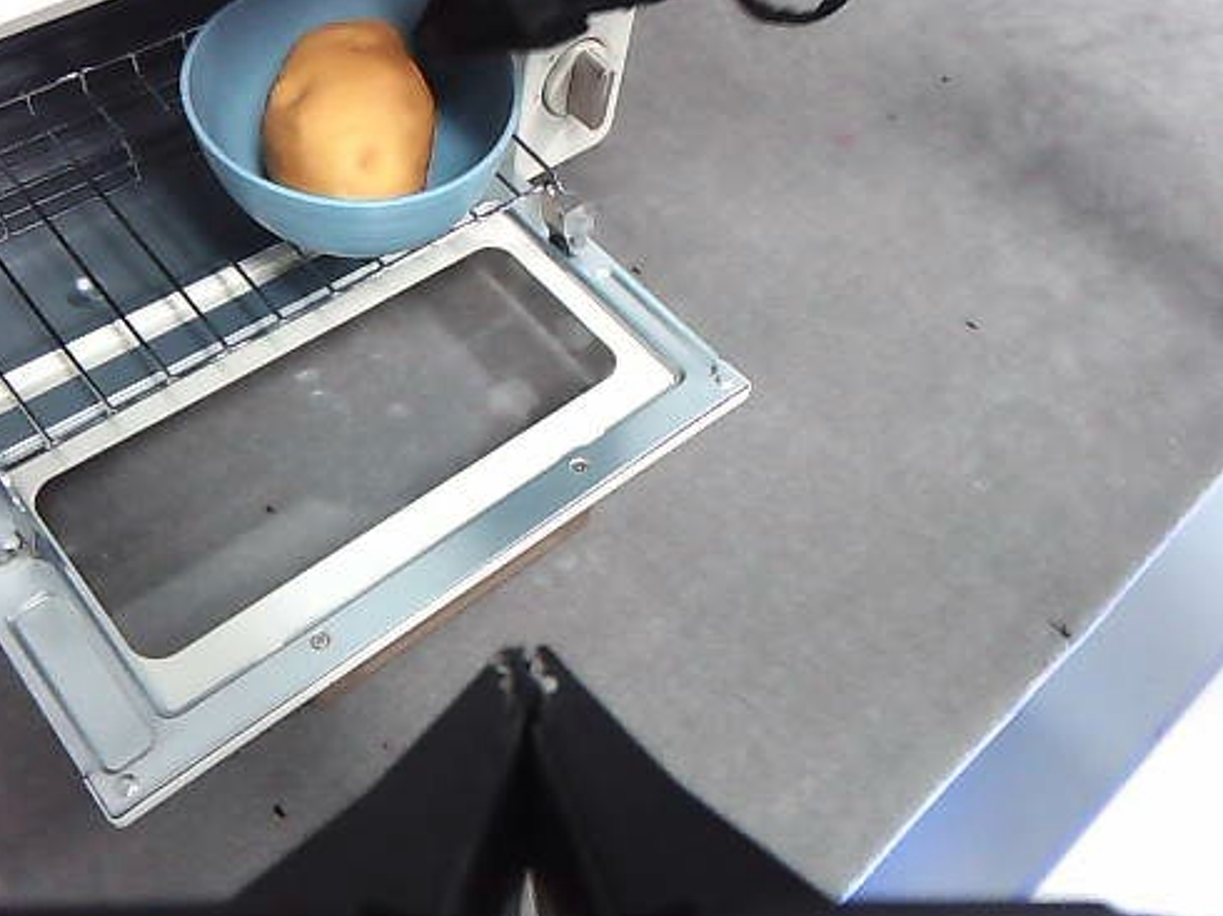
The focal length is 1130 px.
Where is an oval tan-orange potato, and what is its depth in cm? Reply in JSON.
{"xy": [350, 108], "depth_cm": 40.2}
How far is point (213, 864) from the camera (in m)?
0.393
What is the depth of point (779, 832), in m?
0.415
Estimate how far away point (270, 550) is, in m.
0.462
